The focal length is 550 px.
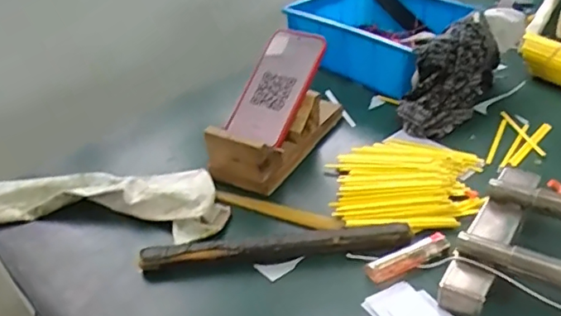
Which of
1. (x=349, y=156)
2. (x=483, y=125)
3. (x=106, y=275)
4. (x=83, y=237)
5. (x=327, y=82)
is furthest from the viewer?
(x=327, y=82)

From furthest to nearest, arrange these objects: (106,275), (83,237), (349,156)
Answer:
(349,156) → (83,237) → (106,275)

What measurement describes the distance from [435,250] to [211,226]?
222mm

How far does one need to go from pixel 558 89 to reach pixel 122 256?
0.622 meters

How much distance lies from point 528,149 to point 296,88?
28.5 centimetres

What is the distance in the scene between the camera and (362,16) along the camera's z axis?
97.9 centimetres

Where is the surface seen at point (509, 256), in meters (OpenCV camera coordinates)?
(0.194, 0.083, 0.467)

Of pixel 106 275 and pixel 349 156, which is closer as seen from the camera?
pixel 106 275

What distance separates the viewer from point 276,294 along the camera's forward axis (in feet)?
1.631

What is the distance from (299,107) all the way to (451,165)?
18.9cm

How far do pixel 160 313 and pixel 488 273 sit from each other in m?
0.290

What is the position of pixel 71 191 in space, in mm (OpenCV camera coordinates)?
(-227, 36, 600)

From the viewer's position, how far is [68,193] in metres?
0.600

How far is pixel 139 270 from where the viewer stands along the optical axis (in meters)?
0.530

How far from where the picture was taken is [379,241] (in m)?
0.529

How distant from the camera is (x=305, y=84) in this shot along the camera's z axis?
67.7cm

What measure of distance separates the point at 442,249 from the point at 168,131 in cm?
43.5

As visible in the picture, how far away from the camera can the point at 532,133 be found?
0.682 metres

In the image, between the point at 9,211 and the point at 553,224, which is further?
the point at 9,211

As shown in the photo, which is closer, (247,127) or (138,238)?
(138,238)

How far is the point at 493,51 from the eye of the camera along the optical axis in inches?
29.56

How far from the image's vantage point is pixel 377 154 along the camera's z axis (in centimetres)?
65.1

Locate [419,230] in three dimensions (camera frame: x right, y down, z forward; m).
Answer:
(0.137, 0.072, 0.545)
